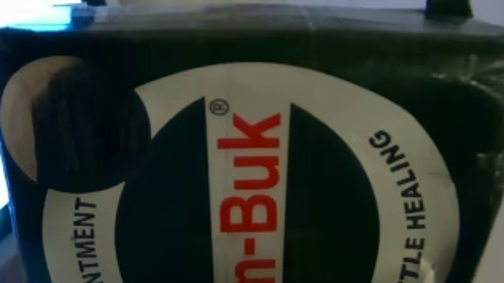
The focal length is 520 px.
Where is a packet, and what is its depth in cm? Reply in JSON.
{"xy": [255, 148], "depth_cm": 6.1}
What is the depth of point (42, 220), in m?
0.064
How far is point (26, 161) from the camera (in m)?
0.061
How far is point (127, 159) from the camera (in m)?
0.061
